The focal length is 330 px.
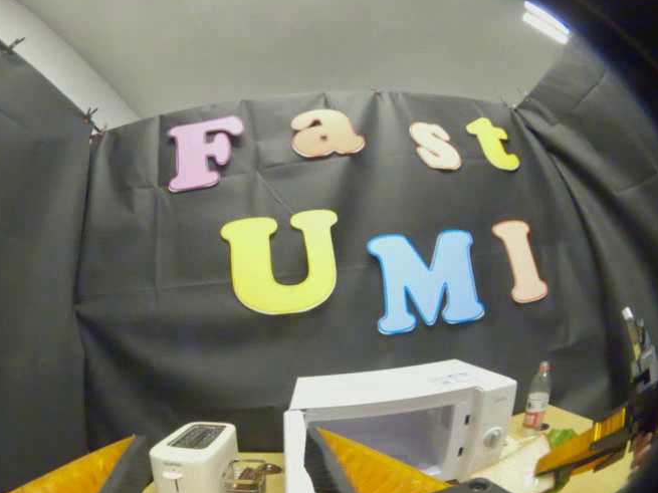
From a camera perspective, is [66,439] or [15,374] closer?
[15,374]

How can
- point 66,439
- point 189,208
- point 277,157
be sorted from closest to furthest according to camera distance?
point 66,439
point 189,208
point 277,157

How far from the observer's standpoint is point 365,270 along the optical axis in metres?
0.967

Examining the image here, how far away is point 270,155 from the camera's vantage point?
3.624ft

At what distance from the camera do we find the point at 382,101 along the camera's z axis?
50.07 inches

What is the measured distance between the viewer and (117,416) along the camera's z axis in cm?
69.5

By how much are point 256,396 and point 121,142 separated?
1210 millimetres

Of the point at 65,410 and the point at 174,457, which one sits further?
the point at 65,410

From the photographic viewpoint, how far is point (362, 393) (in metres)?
0.563

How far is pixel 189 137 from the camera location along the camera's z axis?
1106mm

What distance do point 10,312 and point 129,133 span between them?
0.964 meters

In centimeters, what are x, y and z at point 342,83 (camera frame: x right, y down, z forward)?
(24.1, -158.3, 247.3)

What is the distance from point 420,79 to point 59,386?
3178mm

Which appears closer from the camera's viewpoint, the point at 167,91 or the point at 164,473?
the point at 164,473

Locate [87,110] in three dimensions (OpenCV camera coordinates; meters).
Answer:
(-1.022, -0.795, 1.072)

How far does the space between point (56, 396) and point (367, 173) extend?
1.261 metres

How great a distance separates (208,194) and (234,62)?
1.918 m

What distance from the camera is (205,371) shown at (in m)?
0.786

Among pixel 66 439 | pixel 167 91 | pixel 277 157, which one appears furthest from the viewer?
pixel 167 91

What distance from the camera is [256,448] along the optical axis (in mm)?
734

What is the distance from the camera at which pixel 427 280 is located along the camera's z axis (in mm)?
986

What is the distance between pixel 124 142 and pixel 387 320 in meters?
1.240

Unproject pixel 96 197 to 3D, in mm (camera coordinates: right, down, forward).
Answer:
(-798, -235, 919)
